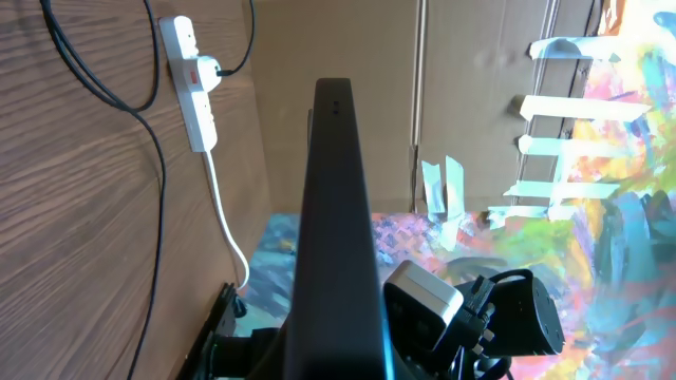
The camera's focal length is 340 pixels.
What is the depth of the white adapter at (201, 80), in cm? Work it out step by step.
Physical size ~ 6.6 cm
Edge pixels: (176, 87), (219, 76)
Size in pixels = sqrt((219 - 176)**2 + (87 - 76)**2) = 44 px
Distance = focal length * physical size / size in pixels = 340 * 6.6 / 44 = 51.0 cm
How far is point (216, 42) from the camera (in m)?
0.68
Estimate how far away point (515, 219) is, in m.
1.08
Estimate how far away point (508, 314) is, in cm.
25.2
